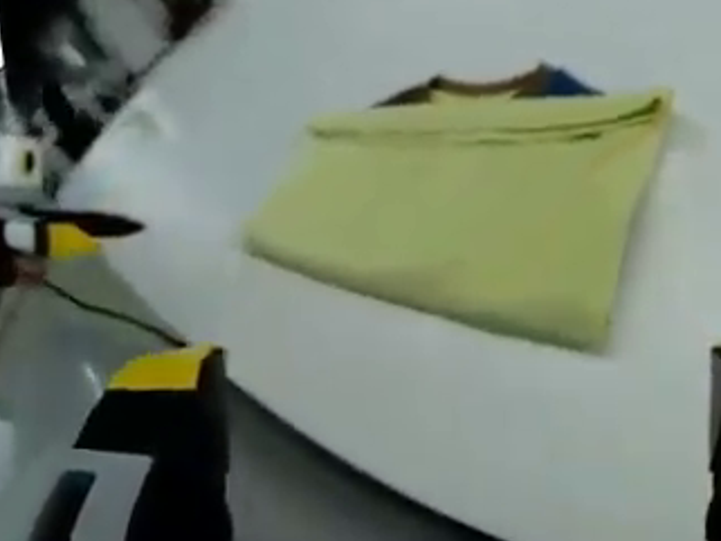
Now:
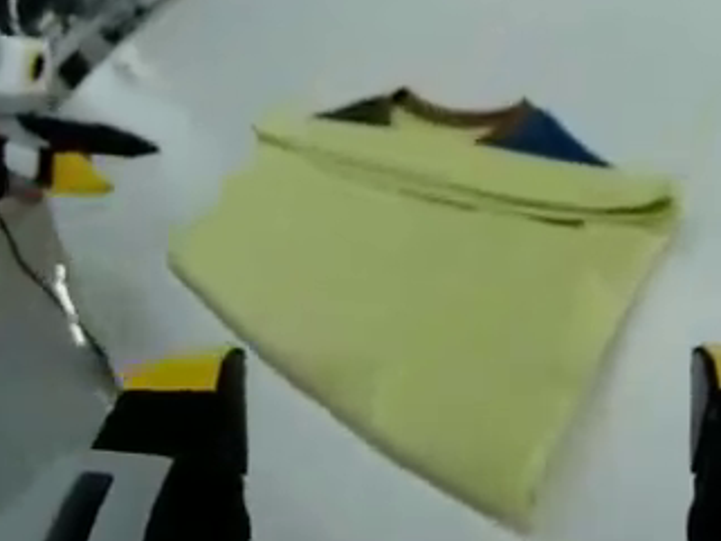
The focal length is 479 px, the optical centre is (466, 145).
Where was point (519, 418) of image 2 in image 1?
[582, 262]
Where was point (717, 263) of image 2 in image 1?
[704, 143]
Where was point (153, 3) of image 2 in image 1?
[145, 66]
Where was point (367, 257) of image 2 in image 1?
[433, 193]
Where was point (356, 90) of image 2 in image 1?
[395, 84]
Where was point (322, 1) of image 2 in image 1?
[336, 26]
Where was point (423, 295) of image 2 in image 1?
[487, 205]
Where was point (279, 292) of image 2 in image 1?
[361, 237]
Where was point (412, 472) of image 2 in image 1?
[503, 337]
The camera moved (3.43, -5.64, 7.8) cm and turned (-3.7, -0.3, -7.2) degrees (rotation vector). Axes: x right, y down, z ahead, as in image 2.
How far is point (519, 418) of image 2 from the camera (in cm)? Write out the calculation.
Match in image 1: (582, 262)
Lens distortion: too large to triangulate
Depth ≈ 17.0 cm
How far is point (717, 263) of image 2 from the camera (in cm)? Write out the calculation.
Match in image 1: (704, 143)
Lens distortion: too large to triangulate
Depth ≈ 20.2 cm
